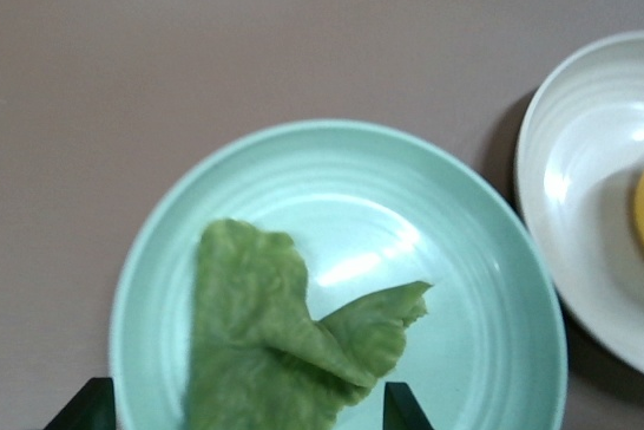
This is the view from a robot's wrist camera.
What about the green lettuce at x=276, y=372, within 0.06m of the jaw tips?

yep

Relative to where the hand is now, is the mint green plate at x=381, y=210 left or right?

right

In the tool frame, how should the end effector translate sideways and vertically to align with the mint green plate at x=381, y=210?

right 6.2cm / up 6.6cm

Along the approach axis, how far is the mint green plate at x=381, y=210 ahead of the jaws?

~7.4cm

